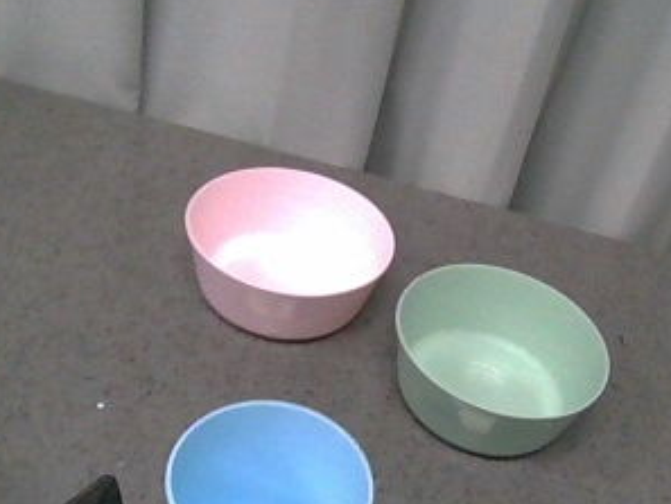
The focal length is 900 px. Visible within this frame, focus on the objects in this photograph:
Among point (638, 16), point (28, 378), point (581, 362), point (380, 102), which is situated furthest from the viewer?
point (380, 102)

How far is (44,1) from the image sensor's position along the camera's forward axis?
64.0 centimetres

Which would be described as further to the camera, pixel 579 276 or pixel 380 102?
pixel 380 102

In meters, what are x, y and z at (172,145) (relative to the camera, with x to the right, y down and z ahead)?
(-0.115, -0.075, 0.657)

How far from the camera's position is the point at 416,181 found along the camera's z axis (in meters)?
0.694

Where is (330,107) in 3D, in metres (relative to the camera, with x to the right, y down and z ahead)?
(-0.002, -0.103, 0.652)

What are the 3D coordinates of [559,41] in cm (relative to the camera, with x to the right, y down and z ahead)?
(15.1, -14.1, 60.3)

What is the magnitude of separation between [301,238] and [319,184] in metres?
0.037

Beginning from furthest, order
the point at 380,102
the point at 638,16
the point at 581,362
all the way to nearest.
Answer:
the point at 380,102
the point at 638,16
the point at 581,362

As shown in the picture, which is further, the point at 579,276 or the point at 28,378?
the point at 579,276

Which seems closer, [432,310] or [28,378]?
[28,378]

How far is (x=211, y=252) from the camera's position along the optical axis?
54.5 centimetres

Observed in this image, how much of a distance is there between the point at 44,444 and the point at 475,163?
1.215 ft

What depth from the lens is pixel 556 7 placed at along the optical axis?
0.582 meters

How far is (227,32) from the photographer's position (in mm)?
637

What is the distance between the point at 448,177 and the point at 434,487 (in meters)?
0.293

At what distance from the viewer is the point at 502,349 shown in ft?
1.749

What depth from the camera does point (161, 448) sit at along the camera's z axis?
44.0cm

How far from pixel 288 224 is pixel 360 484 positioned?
0.862 ft

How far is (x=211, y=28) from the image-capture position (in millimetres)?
639

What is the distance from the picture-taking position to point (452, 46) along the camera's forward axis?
2.043ft

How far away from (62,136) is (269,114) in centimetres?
14.4

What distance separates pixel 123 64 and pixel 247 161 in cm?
11.3
